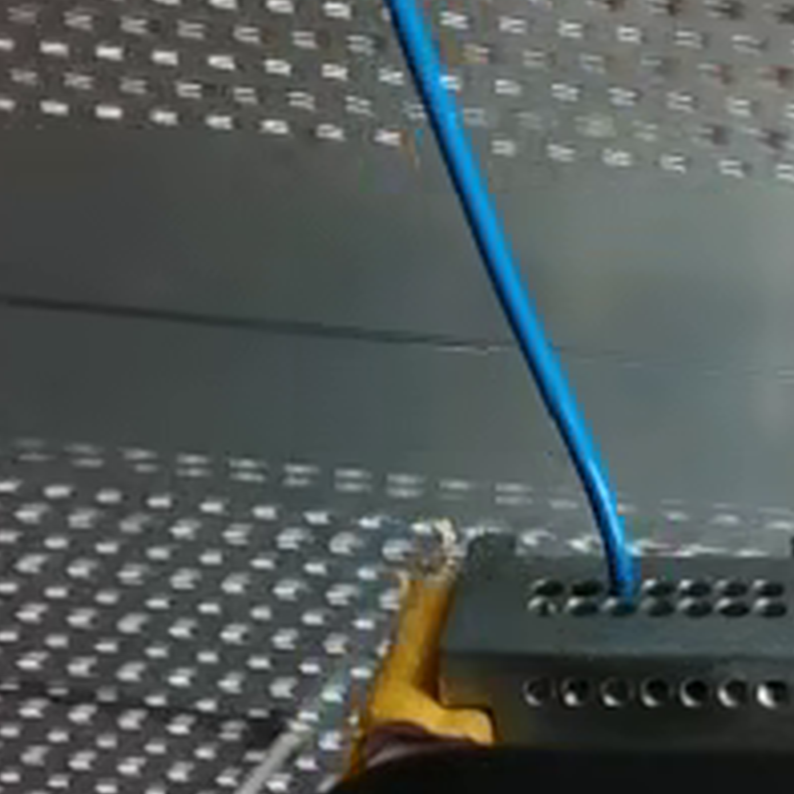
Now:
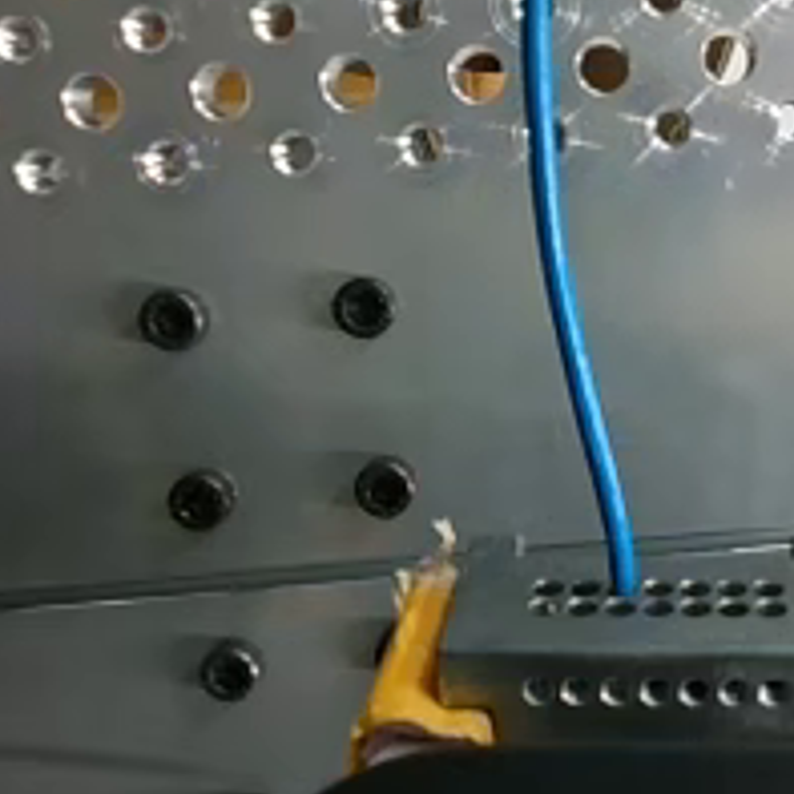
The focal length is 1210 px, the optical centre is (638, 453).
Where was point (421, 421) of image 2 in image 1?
out of view
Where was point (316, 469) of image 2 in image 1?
out of view
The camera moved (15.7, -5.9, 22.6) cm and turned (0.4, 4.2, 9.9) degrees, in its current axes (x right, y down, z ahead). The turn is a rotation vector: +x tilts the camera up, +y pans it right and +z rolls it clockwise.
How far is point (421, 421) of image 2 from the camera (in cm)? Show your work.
Same point in image 1: out of view, so can't triangulate
Depth by eye ≈ 20.4 cm
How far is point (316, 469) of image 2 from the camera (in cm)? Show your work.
Same point in image 1: out of view, so can't triangulate
Depth by eye ≈ 20.5 cm
